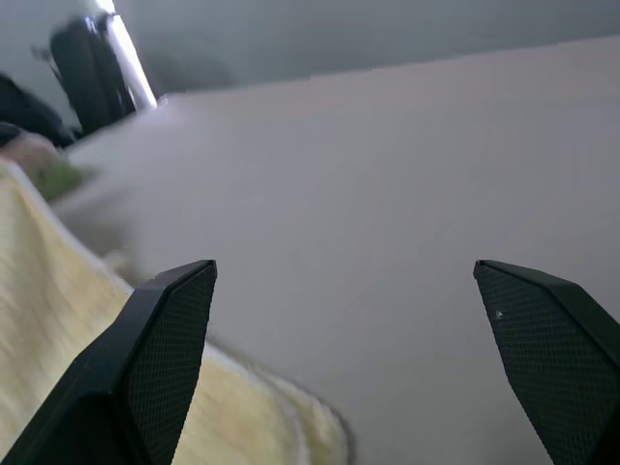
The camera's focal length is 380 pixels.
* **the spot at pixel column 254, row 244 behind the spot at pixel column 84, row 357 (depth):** 24.2 centimeters
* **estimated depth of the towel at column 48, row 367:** 23.7 centimeters
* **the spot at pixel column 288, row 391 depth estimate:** 19.4 centimeters
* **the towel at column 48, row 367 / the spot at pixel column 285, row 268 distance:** 16.2 centimeters
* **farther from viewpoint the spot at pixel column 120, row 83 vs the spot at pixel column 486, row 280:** the spot at pixel column 120, row 83
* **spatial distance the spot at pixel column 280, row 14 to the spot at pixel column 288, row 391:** 87.5 centimeters
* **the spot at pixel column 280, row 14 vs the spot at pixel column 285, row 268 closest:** the spot at pixel column 285, row 268
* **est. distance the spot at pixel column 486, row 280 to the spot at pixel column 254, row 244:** 22.2 centimeters
